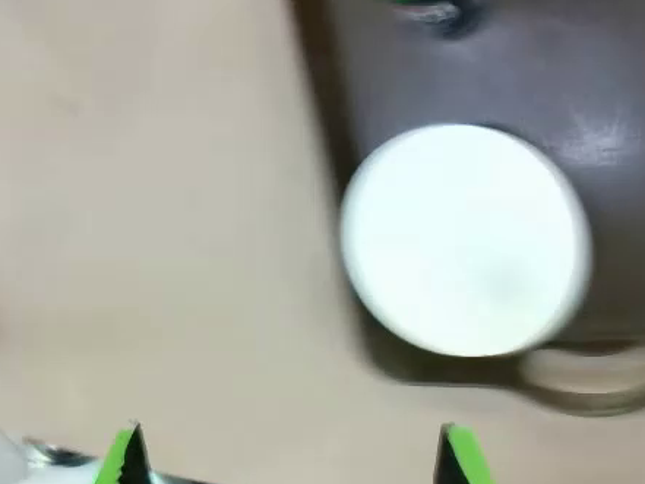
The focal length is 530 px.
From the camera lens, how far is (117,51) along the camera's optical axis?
0.377 meters

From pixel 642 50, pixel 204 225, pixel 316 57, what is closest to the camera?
pixel 642 50

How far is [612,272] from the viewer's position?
0.875 ft

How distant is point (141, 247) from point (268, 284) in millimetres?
119

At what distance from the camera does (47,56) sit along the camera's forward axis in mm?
409

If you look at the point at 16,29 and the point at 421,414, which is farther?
the point at 16,29

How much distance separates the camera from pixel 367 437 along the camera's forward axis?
14.15 inches

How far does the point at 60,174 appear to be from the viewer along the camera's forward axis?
43.2cm

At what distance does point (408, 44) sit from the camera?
0.949ft

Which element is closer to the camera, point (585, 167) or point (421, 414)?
point (585, 167)

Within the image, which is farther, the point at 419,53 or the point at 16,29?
the point at 16,29

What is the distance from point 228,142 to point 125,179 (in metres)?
0.104

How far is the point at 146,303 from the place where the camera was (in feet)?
1.380

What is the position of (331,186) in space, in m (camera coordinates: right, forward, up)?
(0.006, 0.324, 0.034)

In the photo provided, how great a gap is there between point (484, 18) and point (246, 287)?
238 mm

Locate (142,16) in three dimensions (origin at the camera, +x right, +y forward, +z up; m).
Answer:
(-0.131, 0.360, 0.172)

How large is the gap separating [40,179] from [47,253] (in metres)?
0.073

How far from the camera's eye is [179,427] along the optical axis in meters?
0.441

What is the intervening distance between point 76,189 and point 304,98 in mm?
230

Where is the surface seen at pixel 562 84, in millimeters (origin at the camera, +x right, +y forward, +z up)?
(129, 259, 87)

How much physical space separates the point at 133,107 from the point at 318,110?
16.1 centimetres

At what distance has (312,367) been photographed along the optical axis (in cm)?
36.6

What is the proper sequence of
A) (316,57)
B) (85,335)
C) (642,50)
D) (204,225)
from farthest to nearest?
(85,335) > (204,225) > (316,57) > (642,50)
